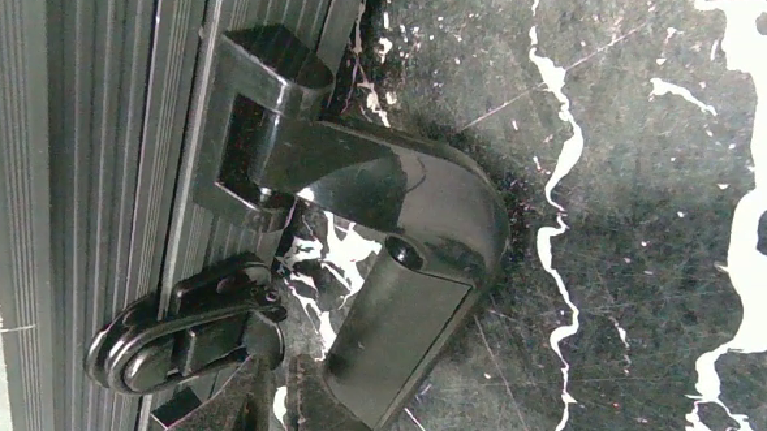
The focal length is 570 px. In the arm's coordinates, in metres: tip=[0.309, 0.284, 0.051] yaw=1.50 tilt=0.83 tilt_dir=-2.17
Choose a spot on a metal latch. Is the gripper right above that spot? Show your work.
Metal latch: at (151, 352)
Spot straight below the gripper: (358, 315)
Error right in the picture: about -0.015 m
Error up in the picture: about 0.010 m (measured parallel to the ground, though from here the point appears below the landing spot)
Picture right, in the arm's axes = (cos(yaw), sin(yaw)) = (cos(1.50), sin(1.50)) = (0.071, 0.997)
Picture up, in the arm's axes = (-sin(yaw), cos(yaw)) = (-0.997, 0.071)
Move = error right * picture right + error up * picture up = -0.015 * (0.071, 0.997) + 0.010 * (-0.997, 0.071) = (-0.011, -0.014) m
Goal = tip + move = (0.309, 0.284) + (-0.011, -0.014) = (0.298, 0.270) m
Distance to move = sqrt((-0.011)^2 + (-0.014)^2) = 0.018 m
Lined up (within 0.02 m)? 0.018 < 0.02, so yes
